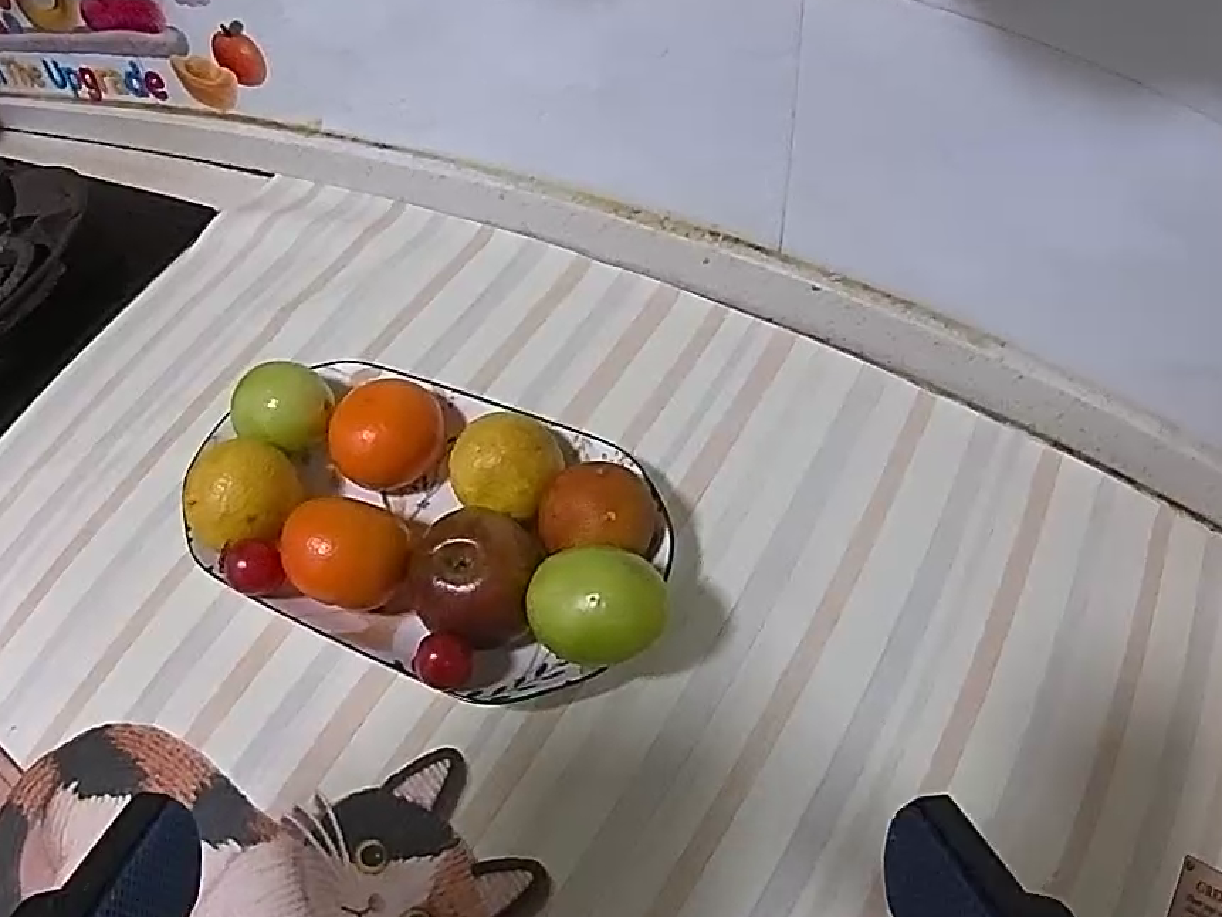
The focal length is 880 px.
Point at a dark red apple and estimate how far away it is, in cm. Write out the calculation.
Position in the image: (477, 557)
Opposite edges: (459, 635), (489, 511)
Size in the image = sqrt((489 - 459)^2 + (635 - 511)^2) = 128 px
Actual size: about 5.7 cm
Depth = focal length * actual size / size in the image = 880 * 5.7 / 128 = 39.2 cm
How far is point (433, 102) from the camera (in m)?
0.540
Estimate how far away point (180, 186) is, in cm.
68.8
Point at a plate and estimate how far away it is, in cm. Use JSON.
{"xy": [517, 672], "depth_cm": 41.2}
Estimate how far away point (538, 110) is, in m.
0.501
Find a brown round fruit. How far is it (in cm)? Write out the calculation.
Position in the image: (596, 506)
Opposite edges: (540, 506), (656, 510)
Size in the image = sqrt((656 - 540)^2 + (510 - 506)^2) = 116 px
Actual size: about 5.4 cm
Depth = focal length * actual size / size in the image = 880 * 5.4 / 116 = 41.0 cm
